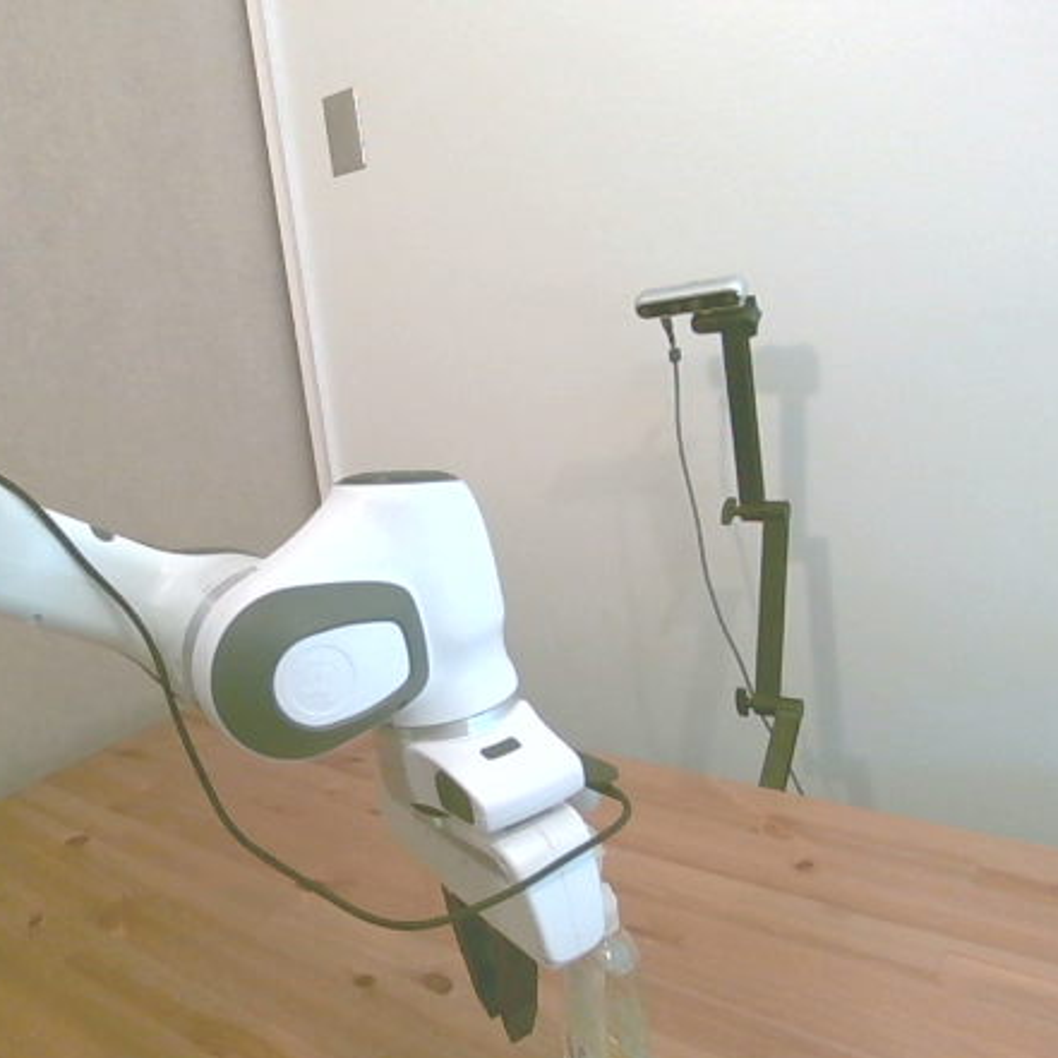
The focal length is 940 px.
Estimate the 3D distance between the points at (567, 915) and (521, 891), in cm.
2.6
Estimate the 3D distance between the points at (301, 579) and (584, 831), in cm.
19.0
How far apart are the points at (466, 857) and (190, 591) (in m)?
0.214
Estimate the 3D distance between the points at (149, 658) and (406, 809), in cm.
18.8
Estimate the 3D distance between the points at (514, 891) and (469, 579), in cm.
16.2
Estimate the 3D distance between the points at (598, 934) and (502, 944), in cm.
7.8
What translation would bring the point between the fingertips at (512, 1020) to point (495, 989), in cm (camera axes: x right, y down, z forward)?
-0.9, -1.5, 0.9
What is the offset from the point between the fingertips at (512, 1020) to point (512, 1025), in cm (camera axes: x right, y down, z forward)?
-0.4, -1.0, -2.8
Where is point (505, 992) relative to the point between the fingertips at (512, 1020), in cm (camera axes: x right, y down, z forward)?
-0.8, -3.2, -3.3
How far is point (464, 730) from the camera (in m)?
0.495
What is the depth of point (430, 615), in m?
0.479
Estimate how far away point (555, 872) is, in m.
0.463
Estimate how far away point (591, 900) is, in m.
0.472
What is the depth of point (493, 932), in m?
0.542
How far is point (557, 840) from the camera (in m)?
0.468
